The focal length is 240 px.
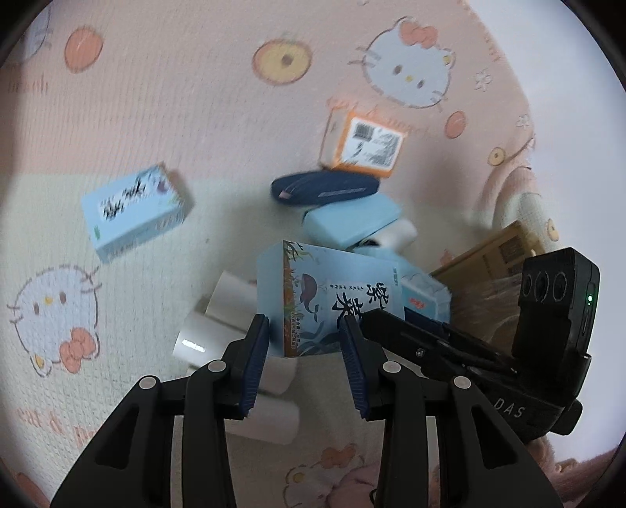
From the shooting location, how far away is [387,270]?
0.16 meters

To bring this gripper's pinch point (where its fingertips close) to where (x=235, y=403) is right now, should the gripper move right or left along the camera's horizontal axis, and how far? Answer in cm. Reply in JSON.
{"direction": "left", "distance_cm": 2.3}

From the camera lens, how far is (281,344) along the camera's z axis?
0.364 ft

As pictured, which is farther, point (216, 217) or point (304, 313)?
point (216, 217)

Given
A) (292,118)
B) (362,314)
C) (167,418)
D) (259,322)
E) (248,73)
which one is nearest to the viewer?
(167,418)

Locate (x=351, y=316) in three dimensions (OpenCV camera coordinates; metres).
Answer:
(0.022, 0.029, 0.119)

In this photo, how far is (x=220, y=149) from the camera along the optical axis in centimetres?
26.0

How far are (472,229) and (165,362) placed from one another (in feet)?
2.22

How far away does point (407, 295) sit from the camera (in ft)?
0.88

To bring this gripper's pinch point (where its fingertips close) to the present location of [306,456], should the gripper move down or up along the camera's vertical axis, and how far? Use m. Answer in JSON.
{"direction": "down", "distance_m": 0.166}

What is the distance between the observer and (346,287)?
0.456ft

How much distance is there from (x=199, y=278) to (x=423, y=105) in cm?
41.7

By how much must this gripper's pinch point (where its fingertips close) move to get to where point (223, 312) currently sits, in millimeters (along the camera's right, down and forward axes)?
(-69, 8, 55)

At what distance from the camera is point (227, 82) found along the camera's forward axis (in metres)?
0.21

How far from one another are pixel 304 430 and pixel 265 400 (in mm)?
73

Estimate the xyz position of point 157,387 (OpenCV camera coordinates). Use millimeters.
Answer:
(-52, 44, 62)

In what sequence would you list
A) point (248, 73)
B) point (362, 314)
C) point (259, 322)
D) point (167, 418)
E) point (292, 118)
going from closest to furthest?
point (167, 418), point (259, 322), point (362, 314), point (248, 73), point (292, 118)

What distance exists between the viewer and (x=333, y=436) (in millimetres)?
208

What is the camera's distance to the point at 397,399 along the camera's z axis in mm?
61

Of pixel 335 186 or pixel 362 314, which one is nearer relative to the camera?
pixel 362 314

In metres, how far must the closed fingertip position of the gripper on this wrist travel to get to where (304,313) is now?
0.01

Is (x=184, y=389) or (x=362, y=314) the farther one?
(x=362, y=314)

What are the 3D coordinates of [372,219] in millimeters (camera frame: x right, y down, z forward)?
(87, -56, 316)

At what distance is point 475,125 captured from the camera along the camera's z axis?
14.11 inches

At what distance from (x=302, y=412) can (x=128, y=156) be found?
353 mm

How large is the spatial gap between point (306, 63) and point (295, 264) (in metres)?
0.26

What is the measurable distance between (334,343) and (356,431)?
0.601 feet
